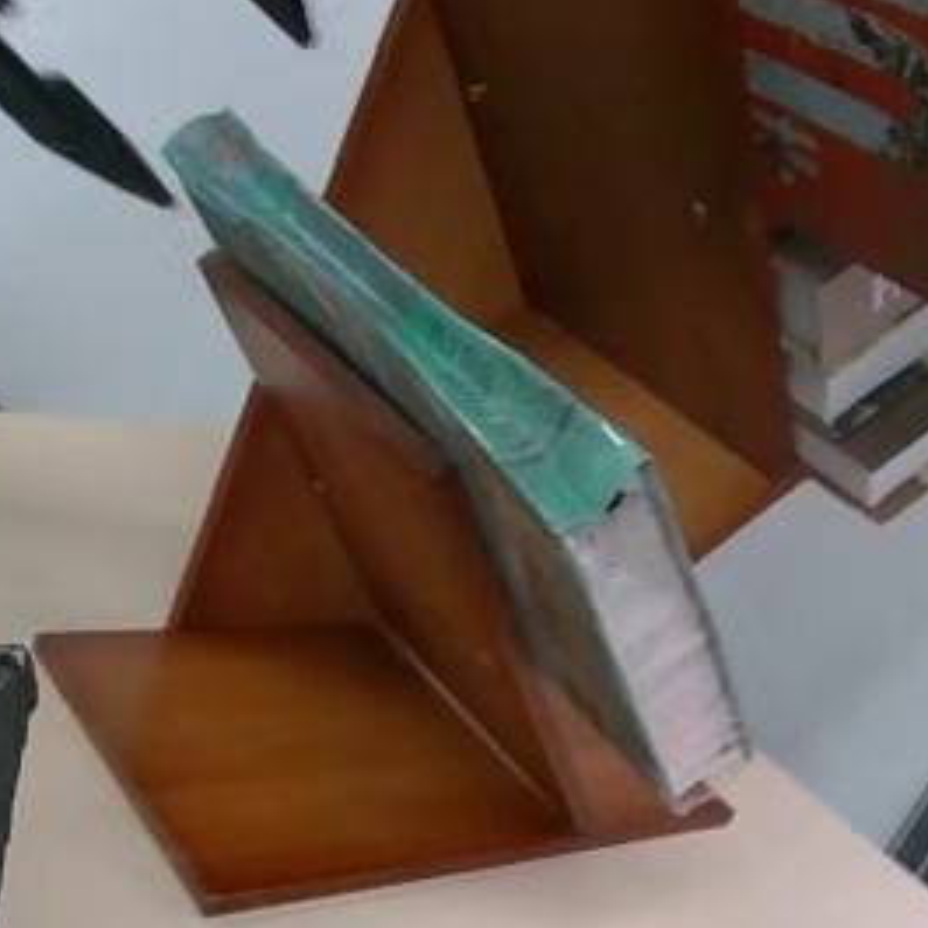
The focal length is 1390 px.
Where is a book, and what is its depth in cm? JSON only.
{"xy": [569, 502], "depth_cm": 34.5}
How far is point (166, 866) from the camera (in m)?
0.47
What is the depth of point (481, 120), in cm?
53.1
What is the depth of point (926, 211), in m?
0.38
